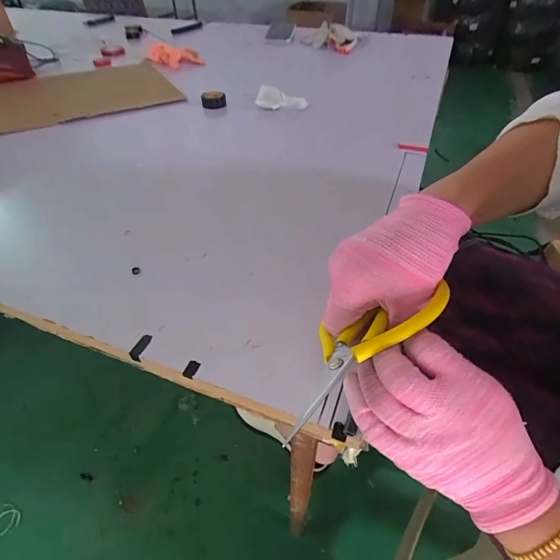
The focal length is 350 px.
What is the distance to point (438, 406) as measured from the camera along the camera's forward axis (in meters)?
0.200

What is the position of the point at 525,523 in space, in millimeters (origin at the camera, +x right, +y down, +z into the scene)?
(147, 146, 210)

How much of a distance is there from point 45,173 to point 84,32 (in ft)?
3.243

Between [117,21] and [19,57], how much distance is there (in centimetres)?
67.7

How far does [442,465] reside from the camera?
21.1 centimetres

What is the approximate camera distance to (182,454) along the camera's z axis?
86.5cm

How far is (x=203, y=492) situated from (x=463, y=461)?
2.541 feet

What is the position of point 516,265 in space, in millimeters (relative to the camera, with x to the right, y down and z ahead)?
(294, -18, 435)

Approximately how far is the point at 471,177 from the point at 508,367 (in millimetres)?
262

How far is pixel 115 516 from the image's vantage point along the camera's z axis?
0.774 meters

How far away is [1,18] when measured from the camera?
107.6cm

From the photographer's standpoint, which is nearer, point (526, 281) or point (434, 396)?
point (434, 396)

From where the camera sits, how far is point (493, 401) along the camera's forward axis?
20.6 cm

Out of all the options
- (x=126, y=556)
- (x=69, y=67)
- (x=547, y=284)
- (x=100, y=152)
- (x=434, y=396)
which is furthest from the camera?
(x=69, y=67)

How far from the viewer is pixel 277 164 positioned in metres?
0.796

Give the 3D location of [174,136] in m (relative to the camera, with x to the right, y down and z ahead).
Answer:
(-0.192, -0.261, 0.637)

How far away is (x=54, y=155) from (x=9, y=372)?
32.04 inches

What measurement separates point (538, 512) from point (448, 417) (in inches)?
3.32

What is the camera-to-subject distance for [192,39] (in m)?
1.258

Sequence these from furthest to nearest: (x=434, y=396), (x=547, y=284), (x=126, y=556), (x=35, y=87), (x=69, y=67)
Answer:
1. (x=69, y=67)
2. (x=35, y=87)
3. (x=126, y=556)
4. (x=547, y=284)
5. (x=434, y=396)

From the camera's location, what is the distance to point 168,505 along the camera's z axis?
31.37 inches

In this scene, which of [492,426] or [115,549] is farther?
[115,549]

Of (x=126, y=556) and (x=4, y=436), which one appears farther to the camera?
(x=4, y=436)
